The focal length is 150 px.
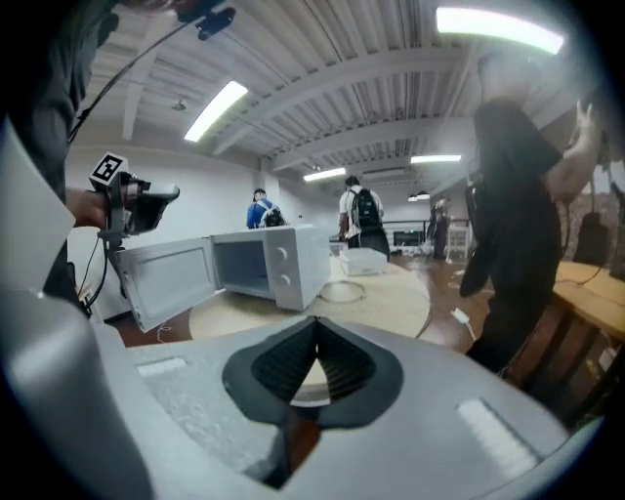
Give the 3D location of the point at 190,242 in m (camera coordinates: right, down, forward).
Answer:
(-0.422, -0.017, 0.417)

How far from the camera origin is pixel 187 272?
40.3 cm

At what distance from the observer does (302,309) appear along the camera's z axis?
364 mm

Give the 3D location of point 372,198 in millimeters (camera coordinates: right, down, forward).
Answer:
(558, -475, 1343)

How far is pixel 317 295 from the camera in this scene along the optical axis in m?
0.469

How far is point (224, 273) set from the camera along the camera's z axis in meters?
0.528

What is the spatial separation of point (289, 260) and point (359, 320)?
22.1 cm

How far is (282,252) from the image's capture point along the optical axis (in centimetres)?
34.6

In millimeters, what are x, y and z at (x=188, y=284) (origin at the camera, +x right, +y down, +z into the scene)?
(-426, 125, 403)

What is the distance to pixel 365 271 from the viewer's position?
613 mm

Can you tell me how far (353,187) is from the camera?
59.19 inches

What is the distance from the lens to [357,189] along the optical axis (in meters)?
1.461

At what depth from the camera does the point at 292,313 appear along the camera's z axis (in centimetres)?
37.8

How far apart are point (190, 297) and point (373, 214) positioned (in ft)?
4.732
